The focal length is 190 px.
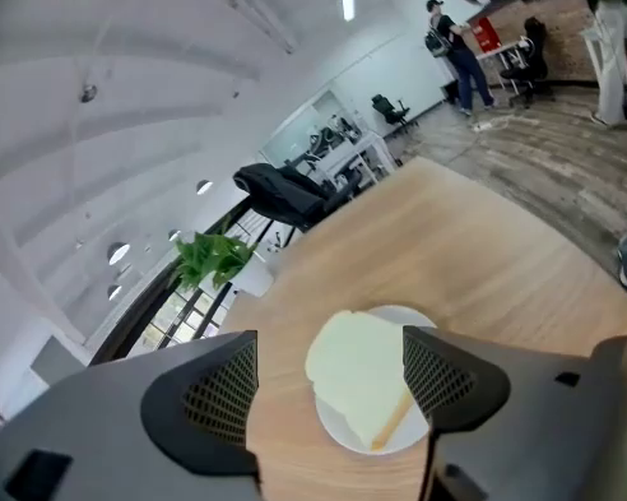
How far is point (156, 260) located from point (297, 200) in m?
6.733

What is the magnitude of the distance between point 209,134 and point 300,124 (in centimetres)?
279.5

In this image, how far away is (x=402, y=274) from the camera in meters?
0.254

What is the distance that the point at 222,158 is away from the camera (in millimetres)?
5724

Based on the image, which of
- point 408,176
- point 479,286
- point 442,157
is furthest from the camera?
point 442,157

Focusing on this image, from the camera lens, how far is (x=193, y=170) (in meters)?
5.729

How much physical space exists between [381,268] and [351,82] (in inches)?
219.20

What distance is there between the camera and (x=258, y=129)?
5126mm

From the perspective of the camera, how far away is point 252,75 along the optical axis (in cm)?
373.1

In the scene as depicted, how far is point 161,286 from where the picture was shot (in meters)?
0.593

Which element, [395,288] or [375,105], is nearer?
[395,288]

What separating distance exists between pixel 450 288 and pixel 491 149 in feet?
7.085

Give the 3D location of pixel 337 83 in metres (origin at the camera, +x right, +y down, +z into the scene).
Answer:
(0.504, -4.282, 3.919)

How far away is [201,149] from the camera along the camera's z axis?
17.469ft

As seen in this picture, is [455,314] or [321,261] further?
[321,261]

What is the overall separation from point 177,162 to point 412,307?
6704 millimetres

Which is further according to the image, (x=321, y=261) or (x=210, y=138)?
(x=210, y=138)

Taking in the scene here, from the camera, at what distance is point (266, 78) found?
3962 mm

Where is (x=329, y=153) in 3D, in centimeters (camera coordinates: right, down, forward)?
(12.8, -85.4, 157.0)

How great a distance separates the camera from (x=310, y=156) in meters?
1.750

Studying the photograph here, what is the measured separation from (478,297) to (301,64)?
595.0 cm

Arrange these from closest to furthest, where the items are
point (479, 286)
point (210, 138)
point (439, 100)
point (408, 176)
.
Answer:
point (479, 286) → point (408, 176) → point (439, 100) → point (210, 138)

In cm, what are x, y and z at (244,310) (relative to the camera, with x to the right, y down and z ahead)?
(-21.8, 18.7, 58.2)
